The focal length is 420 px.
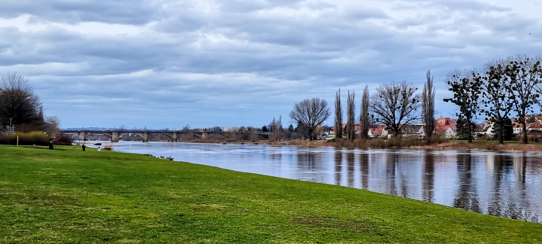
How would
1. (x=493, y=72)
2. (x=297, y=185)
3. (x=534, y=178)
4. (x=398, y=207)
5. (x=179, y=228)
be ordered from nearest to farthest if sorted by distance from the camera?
(x=179, y=228) < (x=398, y=207) < (x=297, y=185) < (x=534, y=178) < (x=493, y=72)

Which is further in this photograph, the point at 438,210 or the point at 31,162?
the point at 31,162

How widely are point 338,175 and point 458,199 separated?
11104mm

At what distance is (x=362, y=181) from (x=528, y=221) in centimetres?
1169

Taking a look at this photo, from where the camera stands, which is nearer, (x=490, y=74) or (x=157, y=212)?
(x=157, y=212)

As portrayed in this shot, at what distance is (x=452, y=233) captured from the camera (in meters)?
9.87

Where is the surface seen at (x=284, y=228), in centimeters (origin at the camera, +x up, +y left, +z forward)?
(-237, -31, 941)

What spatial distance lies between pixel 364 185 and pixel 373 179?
331 cm

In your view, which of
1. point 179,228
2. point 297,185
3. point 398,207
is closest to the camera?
point 179,228

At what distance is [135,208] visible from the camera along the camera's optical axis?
10516 millimetres

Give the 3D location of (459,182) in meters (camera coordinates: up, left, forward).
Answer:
(-3.43, -10.64, 23.88)

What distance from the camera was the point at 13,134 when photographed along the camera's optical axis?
44.8 metres

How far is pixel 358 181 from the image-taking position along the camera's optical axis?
24.3 m

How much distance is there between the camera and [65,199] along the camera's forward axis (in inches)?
425

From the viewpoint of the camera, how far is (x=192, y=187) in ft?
50.2

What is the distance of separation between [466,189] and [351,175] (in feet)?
27.0

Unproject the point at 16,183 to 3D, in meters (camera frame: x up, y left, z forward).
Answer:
(-1.82, 7.55, 12.52)

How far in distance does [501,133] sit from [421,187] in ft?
201

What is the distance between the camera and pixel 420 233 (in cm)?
964

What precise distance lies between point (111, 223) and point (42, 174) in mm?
8047

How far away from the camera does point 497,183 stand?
77.3ft

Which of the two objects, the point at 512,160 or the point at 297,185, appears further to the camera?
the point at 512,160

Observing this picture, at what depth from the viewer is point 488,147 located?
72.4m
